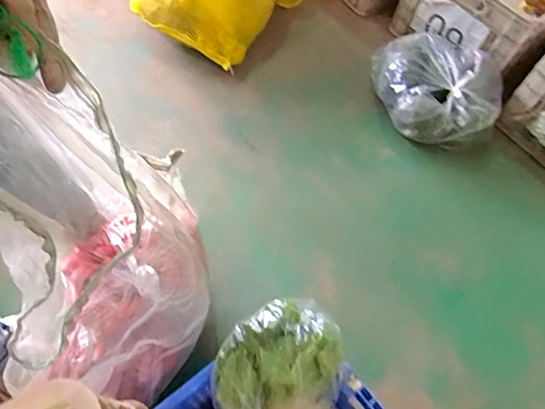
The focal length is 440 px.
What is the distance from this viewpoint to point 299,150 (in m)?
1.135

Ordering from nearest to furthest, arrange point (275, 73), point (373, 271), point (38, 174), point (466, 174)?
point (38, 174) → point (373, 271) → point (466, 174) → point (275, 73)

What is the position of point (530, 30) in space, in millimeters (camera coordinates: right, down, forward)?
(627, -424, 1097)

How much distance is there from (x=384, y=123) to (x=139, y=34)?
789 mm

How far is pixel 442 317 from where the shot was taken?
100.6 cm

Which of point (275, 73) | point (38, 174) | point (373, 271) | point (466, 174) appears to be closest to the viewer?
point (38, 174)

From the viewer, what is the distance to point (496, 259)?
1050mm

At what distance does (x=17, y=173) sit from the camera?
53.9 cm

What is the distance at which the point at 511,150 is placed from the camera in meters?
1.207

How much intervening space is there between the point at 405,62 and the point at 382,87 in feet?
0.269

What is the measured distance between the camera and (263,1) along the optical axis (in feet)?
3.920

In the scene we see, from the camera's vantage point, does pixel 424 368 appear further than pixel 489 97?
No

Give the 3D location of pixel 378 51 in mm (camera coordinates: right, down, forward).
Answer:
(307, -445, 1288)

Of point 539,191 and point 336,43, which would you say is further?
point 336,43

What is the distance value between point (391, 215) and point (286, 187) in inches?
10.40

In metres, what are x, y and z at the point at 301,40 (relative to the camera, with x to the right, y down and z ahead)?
(0.101, -0.568, 1.514)

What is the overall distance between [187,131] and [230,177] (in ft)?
0.605

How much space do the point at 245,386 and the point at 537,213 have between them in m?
0.901

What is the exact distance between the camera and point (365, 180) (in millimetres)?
1119

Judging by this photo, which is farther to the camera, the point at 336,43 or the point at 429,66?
the point at 336,43

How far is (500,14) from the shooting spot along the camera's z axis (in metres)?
1.119

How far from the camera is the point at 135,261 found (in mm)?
754

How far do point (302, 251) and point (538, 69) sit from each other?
69.5 centimetres
